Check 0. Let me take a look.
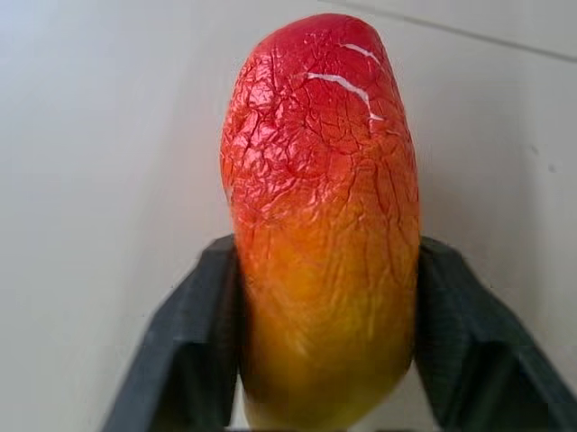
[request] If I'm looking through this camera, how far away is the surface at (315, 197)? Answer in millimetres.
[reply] 69 mm.
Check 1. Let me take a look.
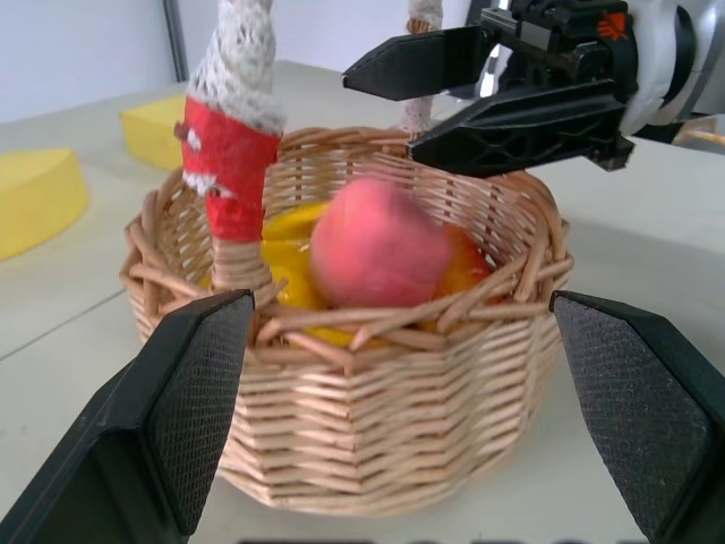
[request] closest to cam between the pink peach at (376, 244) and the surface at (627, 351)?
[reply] The surface at (627, 351).
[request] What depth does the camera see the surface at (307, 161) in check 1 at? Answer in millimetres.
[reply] 304 mm.
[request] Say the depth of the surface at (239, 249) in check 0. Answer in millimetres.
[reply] 76 mm.
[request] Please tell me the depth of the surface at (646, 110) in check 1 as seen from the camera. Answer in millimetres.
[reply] 162 mm.
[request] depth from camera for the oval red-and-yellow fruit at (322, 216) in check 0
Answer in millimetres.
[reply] 67 mm.
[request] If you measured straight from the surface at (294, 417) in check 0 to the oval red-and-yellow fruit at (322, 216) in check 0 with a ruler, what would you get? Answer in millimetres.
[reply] 41 mm.
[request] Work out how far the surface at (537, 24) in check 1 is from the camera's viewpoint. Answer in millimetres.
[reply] 173 mm.
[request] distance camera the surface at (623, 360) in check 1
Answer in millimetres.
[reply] 77 mm.
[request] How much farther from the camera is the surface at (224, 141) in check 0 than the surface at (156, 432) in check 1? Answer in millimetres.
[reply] 24 mm.
